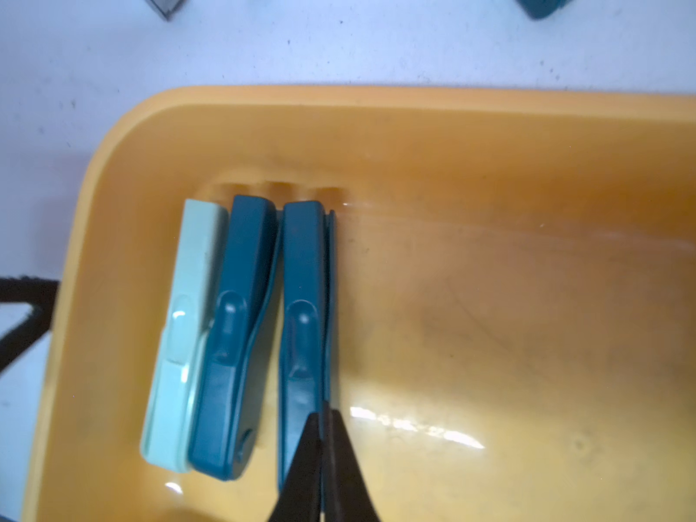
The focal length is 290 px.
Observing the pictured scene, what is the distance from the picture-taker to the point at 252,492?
0.576ft

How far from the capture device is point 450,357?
0.167 metres

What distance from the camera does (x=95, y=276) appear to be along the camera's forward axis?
132 mm

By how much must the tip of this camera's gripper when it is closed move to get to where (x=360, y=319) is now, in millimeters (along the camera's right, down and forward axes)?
(8, -18, 79)

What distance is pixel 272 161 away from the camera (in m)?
0.153

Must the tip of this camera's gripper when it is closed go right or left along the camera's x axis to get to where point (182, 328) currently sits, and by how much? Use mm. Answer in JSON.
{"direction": "left", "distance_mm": 89}

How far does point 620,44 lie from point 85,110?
1.166ft

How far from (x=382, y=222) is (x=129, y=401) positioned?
0.171 m

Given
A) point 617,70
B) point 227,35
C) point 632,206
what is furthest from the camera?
point 227,35

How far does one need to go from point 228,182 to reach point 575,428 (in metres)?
0.229

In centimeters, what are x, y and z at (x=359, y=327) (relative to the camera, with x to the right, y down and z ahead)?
(0.6, 3.7, 17.4)

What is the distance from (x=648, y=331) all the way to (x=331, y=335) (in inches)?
6.28

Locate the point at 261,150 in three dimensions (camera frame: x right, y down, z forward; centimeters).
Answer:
(-4.4, -5.2, 14.5)

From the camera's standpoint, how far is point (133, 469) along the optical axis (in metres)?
0.160

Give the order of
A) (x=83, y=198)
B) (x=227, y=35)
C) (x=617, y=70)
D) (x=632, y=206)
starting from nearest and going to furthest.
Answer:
(x=83, y=198) < (x=632, y=206) < (x=617, y=70) < (x=227, y=35)

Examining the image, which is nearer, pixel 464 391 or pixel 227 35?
pixel 464 391

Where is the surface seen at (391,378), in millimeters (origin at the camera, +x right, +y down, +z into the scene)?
(24, 63, 170)

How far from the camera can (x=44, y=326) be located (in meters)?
0.133

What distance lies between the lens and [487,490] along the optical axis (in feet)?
0.527

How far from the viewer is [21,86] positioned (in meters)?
0.222

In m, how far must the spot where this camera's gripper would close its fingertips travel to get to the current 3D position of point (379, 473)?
0.097

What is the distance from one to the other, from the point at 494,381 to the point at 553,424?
33mm

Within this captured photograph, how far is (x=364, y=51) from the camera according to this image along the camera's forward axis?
188mm

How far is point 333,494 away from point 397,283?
120 mm

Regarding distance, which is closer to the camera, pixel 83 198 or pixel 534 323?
pixel 83 198

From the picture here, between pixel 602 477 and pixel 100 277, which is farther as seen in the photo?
pixel 602 477

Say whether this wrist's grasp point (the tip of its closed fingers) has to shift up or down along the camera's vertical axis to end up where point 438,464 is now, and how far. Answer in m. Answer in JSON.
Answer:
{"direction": "down", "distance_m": 0.053}
